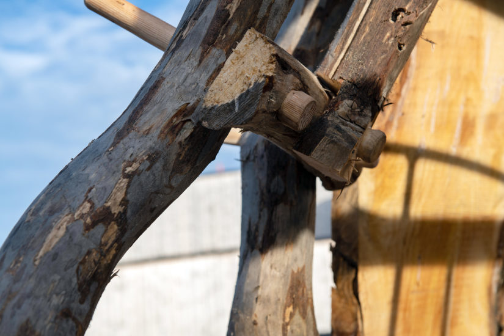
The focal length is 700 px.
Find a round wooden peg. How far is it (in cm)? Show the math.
Pixel: (297, 110)
Edge pixels: (289, 127), (305, 93)
Span in the image = sqrt((305 - 289)^2 + (127 - 93)^2) = 38 px
Actual span: about 3.2 cm
Distance from the camera = focal length * actual span / span in the image = 700 * 3.2 / 38 = 58.9 cm
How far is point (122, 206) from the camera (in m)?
0.615
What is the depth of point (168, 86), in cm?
64.0
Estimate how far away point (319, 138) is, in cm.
64.0
